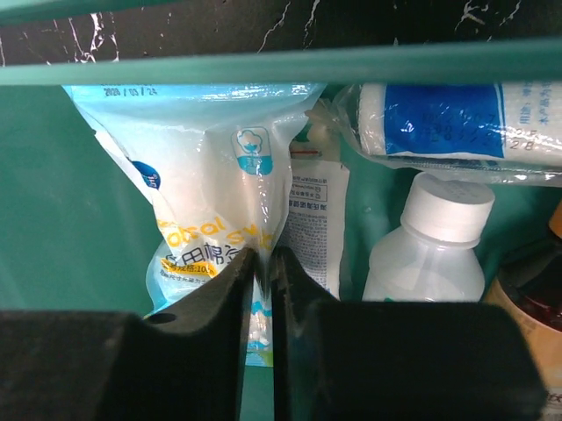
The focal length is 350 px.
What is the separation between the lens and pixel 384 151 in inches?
4.77

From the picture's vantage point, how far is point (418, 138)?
0.375 feet

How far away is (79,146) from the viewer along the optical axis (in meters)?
0.139

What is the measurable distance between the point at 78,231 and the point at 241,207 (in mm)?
76

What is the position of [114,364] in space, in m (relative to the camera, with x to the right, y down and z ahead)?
(-0.016, 0.014, 0.033)

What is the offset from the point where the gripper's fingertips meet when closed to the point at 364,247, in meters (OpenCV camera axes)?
(0.048, 0.000, 0.016)

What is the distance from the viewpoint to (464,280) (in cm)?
12.8

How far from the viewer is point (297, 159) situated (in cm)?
12.7

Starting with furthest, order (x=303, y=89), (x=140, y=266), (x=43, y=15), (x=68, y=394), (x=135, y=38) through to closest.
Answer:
1. (x=43, y=15)
2. (x=135, y=38)
3. (x=140, y=266)
4. (x=303, y=89)
5. (x=68, y=394)

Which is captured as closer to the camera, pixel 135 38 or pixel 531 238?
pixel 531 238

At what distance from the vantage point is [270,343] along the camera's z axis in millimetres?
157

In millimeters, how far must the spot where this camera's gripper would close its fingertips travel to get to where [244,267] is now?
32

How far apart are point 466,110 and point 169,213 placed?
0.106 meters

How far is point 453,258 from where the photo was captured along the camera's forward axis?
0.127m

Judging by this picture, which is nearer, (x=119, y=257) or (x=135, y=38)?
(x=119, y=257)

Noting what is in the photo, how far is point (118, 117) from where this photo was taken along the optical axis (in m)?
0.111

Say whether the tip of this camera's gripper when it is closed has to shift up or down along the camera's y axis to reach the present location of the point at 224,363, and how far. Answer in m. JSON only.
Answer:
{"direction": "down", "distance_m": 0.018}

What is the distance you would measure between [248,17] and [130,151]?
0.298 feet

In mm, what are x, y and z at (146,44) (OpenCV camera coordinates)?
(-77, -96, 194)

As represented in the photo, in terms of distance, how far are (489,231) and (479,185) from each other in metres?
0.028

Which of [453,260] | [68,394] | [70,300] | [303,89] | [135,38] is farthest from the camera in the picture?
[135,38]

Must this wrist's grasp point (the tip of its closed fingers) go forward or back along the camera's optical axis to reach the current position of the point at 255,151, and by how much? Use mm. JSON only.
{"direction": "back", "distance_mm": 36}

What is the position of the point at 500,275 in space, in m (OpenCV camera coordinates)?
(0.083, 0.024, 0.131)

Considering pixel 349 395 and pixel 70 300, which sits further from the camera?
pixel 70 300

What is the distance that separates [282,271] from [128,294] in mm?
103

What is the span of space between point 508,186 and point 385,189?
4.6 cm

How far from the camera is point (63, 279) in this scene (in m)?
0.145
